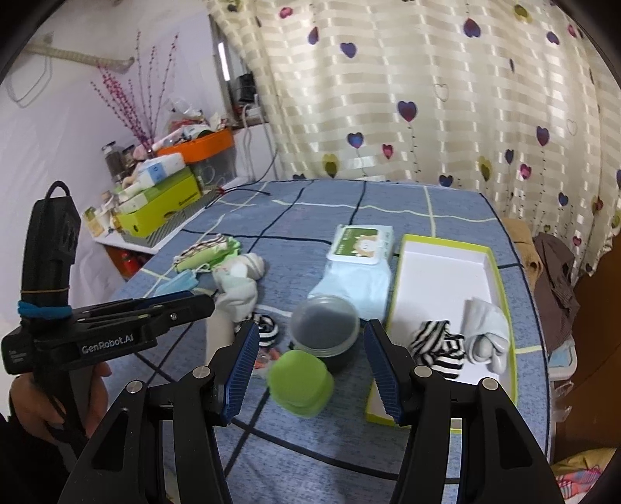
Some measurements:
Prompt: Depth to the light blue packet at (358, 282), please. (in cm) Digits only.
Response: 26.4

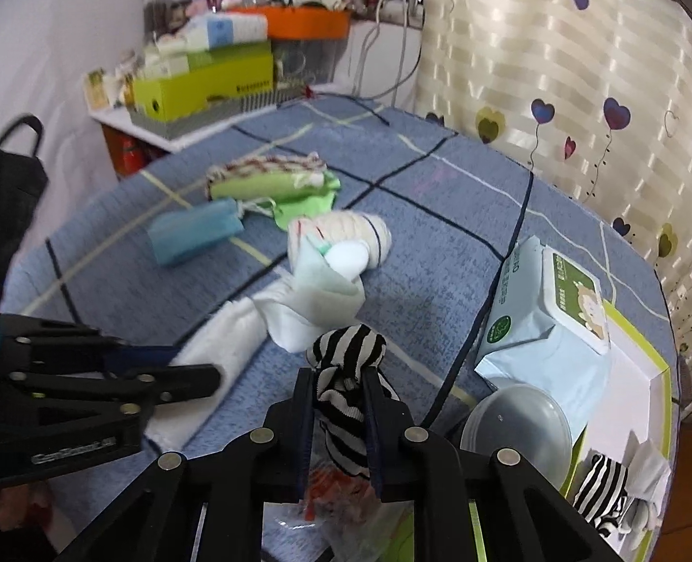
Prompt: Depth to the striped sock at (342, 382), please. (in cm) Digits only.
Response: 11.3

